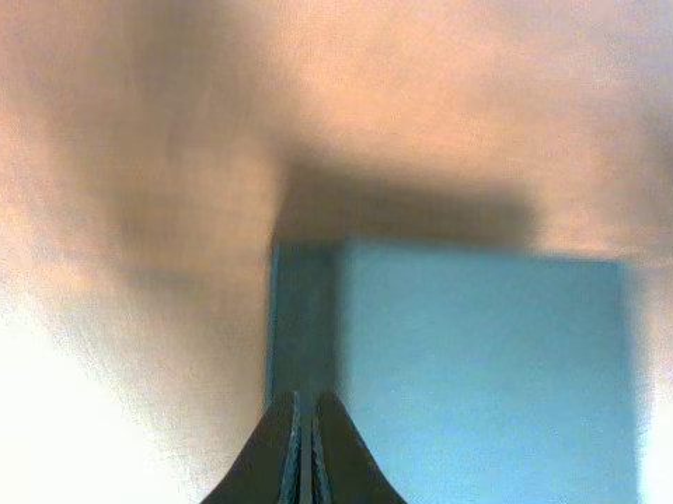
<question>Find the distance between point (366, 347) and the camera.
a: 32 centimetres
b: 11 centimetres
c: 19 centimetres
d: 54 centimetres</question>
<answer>c</answer>
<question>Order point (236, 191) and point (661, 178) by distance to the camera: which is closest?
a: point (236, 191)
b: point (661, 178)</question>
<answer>a</answer>
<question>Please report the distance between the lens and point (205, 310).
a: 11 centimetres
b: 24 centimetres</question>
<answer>b</answer>
